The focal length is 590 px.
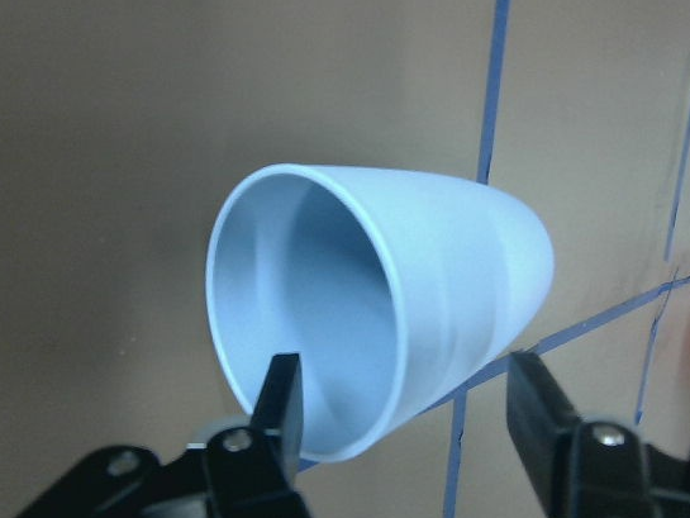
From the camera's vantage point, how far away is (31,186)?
5.82 inches

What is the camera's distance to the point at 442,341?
159mm

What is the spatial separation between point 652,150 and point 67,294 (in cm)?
38.0

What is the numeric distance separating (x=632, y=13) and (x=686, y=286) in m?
0.26

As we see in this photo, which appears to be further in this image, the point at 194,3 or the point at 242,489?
the point at 194,3

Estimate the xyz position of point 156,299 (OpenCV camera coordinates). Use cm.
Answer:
(-5.6, 1.2, 17.6)

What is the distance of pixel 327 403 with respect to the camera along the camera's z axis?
195 millimetres

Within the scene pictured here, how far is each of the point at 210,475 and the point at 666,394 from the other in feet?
1.69

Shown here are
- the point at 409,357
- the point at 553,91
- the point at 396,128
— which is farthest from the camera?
the point at 553,91

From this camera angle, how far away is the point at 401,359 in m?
0.15

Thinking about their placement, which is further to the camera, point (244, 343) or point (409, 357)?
point (244, 343)

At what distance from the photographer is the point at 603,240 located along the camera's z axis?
370mm

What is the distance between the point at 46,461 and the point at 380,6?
0.597ft

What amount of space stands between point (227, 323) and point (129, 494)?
0.306ft

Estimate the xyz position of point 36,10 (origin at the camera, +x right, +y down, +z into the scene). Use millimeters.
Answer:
(-74, -60, 141)

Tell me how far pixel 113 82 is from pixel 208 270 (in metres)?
0.06

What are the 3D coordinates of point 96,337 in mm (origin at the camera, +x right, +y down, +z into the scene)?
(-69, 22, 167)

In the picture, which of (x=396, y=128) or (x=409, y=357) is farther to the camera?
(x=396, y=128)

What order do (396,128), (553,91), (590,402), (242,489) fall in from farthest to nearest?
(590,402), (553,91), (396,128), (242,489)

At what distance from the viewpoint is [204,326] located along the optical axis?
0.19m

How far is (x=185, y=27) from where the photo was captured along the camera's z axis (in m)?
0.17

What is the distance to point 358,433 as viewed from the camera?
0.18 meters

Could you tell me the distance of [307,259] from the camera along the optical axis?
205mm
